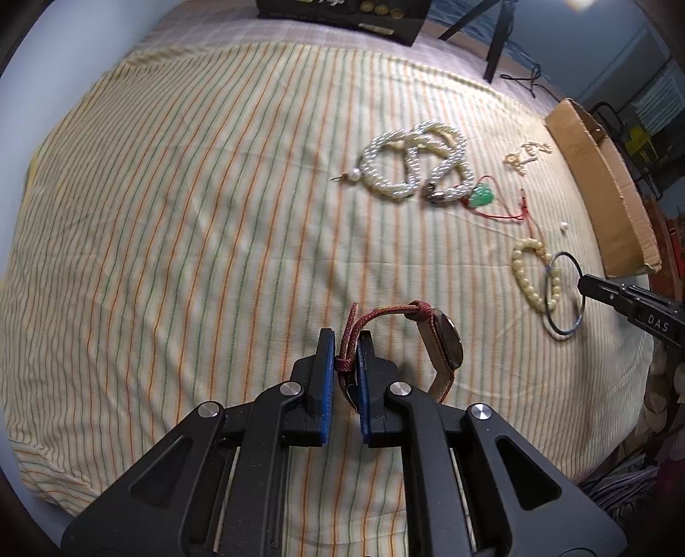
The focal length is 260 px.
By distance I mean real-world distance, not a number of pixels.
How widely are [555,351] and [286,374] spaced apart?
8.06 inches

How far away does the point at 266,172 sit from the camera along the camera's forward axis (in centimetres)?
15.3

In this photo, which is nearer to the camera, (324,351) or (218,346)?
(324,351)

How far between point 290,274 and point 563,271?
0.236 metres

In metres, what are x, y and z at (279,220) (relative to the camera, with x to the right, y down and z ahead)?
(-0.036, -0.029, 0.146)

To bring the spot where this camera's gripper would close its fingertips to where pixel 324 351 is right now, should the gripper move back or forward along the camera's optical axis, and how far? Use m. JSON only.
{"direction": "back", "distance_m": 0.036}

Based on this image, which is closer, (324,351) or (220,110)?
(324,351)

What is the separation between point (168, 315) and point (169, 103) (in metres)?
0.177

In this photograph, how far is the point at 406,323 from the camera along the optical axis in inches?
5.68

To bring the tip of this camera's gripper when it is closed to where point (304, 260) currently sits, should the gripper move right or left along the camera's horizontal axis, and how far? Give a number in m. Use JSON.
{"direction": "left", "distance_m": 0.021}

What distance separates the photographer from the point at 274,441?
2.08 inches

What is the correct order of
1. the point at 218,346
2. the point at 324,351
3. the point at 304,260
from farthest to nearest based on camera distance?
the point at 304,260 > the point at 218,346 > the point at 324,351

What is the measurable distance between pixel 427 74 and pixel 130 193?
308mm

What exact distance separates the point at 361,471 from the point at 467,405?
76mm

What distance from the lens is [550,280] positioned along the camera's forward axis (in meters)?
0.174

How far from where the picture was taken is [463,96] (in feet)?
0.744

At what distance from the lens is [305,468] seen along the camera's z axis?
0.111 metres

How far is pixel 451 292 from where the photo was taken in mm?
154

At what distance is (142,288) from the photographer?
119 mm

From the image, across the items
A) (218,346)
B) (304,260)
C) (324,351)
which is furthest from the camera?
(304,260)

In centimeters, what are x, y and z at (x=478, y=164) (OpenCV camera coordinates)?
(11.7, -9.1, 19.3)

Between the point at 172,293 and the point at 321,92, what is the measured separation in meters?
0.189

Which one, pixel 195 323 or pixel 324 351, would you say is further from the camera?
pixel 195 323

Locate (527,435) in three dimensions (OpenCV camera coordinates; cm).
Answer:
(14.0, 12.5, 13.3)

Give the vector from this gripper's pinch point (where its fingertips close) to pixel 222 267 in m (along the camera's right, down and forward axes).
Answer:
(-0.065, -0.036, 0.002)

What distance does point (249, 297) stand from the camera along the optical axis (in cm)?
13.2

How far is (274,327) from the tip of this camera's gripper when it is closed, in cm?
3.5
